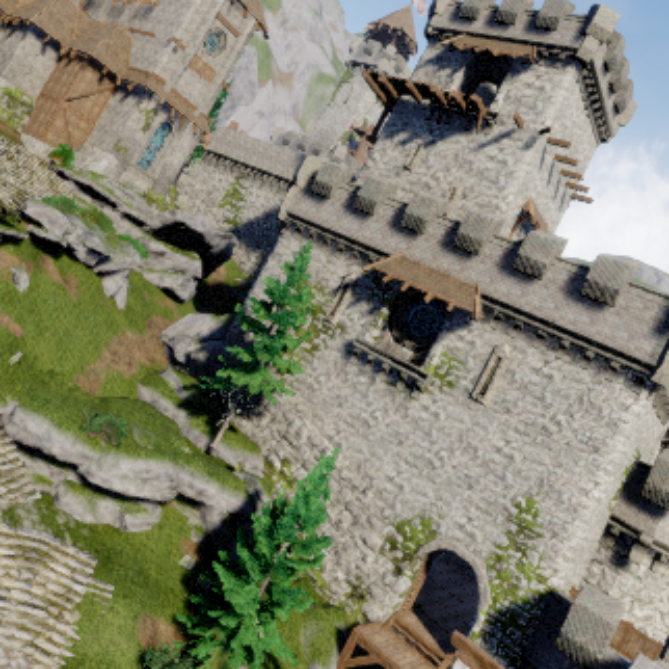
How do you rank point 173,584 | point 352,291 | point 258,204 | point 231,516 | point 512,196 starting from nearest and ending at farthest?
1. point 173,584
2. point 231,516
3. point 352,291
4. point 512,196
5. point 258,204

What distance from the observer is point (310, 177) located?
37.0 meters

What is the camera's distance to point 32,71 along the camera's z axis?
132 feet

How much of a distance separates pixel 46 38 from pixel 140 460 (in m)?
29.5

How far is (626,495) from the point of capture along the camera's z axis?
3146 cm

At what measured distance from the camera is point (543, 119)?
124ft

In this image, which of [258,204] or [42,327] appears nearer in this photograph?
[42,327]

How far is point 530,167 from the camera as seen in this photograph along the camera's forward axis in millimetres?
38393

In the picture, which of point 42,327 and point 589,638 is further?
point 42,327

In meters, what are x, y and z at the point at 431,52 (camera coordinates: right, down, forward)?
(6.39, -18.66, 42.26)

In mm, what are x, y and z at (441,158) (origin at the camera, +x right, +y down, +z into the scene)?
(6481, -10871, 40197)

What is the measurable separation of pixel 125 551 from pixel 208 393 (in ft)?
34.7

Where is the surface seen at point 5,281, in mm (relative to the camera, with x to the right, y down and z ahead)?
(-14998, -2441, 28934)

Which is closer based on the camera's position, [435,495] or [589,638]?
[589,638]

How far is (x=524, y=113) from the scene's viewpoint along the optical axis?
126ft

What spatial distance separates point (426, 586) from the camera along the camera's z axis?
3909 cm

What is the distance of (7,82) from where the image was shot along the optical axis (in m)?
39.2

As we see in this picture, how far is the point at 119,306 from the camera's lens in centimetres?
3638

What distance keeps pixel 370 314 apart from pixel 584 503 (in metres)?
12.1

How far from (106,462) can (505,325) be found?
58.7 ft

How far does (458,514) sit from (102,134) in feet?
104

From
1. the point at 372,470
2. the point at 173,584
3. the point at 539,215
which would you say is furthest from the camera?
the point at 539,215

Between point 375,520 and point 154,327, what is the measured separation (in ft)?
54.0
